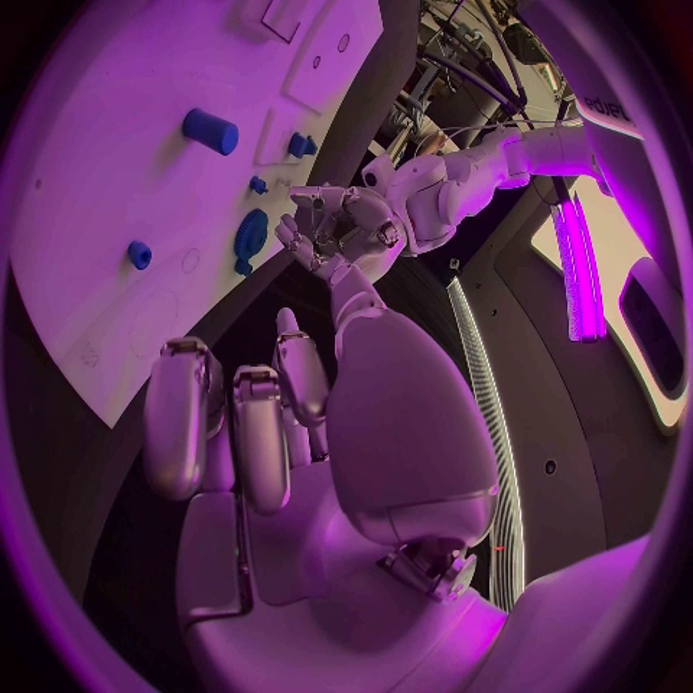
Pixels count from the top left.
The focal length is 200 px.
Work out how far the surface at (267, 179) is from the surface at (350, 130). Report lengths in feet. Round it. Use a full sentence.
Answer:
The real-world distance between the surface at (267, 179) and the surface at (350, 130) is approximately 1 foot.
depth from camera for the surface at (487, 273)
Report lengths in feet. Round it. Use a full sentence.
Answer:
In this image, the depth of the surface at (487, 273) is roughly 7 feet.
distance from the surface at (425, 283) to the surface at (487, 273) in feet? Round it. Use a full sentence.
Answer:
The distance of the surface at (425, 283) from the surface at (487, 273) is about 3 feet.
